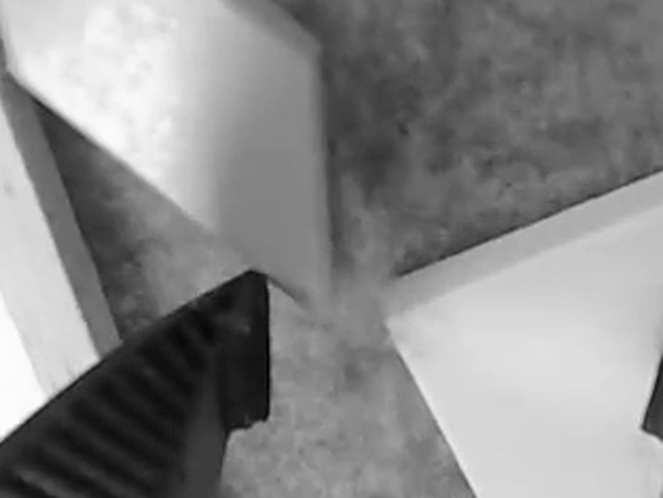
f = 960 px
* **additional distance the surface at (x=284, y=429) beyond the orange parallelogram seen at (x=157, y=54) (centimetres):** 4
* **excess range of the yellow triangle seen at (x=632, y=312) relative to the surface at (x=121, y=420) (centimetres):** 3
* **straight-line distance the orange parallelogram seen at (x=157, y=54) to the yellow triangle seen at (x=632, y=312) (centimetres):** 7
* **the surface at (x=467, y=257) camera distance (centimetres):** 13
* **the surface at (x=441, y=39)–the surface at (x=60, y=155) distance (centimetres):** 5
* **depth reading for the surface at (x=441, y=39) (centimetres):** 11
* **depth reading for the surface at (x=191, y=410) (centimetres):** 10
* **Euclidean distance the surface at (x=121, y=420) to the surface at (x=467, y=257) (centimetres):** 5
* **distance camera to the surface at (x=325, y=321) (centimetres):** 13
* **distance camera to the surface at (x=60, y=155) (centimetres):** 12
